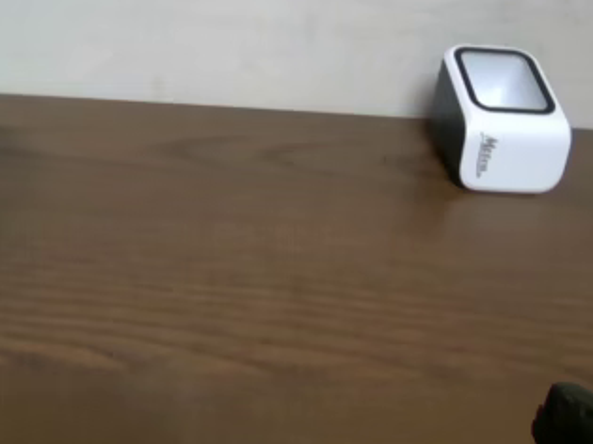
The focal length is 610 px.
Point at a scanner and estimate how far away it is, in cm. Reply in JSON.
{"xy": [501, 117], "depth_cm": 47.5}
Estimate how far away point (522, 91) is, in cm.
50.1
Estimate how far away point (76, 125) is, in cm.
54.8
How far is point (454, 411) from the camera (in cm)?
31.0
